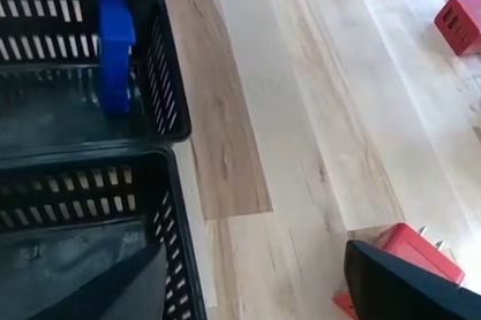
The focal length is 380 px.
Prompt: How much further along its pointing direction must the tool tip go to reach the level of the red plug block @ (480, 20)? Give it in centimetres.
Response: 23.9 centimetres

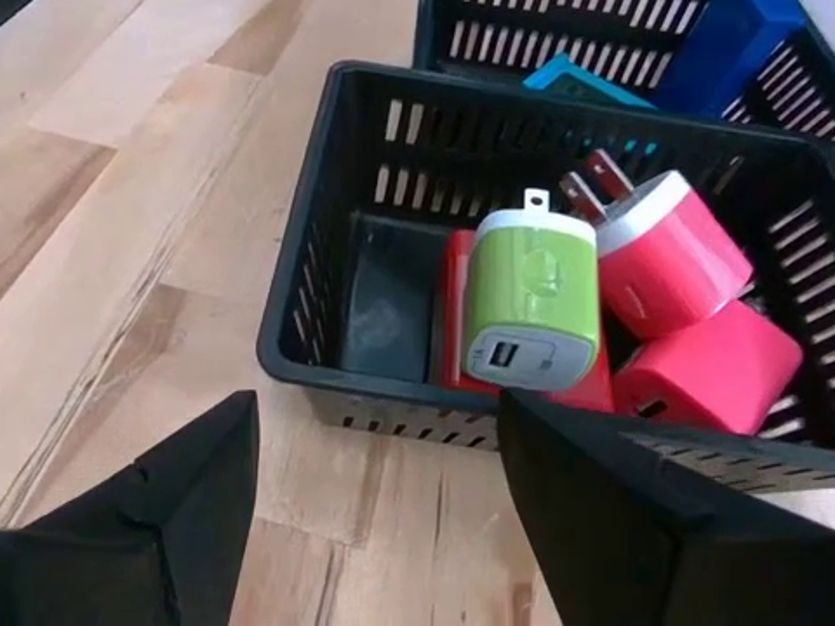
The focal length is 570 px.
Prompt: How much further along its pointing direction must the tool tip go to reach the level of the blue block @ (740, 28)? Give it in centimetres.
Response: 13.7 centimetres

